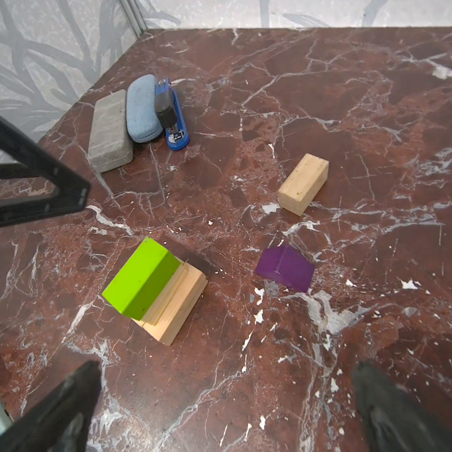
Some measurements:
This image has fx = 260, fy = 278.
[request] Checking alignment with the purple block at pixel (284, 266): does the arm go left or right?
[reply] right
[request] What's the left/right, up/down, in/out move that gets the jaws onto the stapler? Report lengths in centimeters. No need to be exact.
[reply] left by 8 centimeters, up by 6 centimeters and forward by 35 centimeters
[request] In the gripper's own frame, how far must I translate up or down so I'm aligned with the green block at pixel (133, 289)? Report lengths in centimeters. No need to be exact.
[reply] down by 5 centimeters
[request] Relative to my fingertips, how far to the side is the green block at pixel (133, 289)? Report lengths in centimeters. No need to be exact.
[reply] left by 7 centimeters
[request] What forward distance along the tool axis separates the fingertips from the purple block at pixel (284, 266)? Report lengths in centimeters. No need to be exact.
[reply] 15 centimeters
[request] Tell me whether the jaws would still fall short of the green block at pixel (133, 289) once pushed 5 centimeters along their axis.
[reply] yes
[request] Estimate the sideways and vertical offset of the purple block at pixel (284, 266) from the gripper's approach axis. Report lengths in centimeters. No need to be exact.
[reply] right by 6 centimeters and down by 6 centimeters
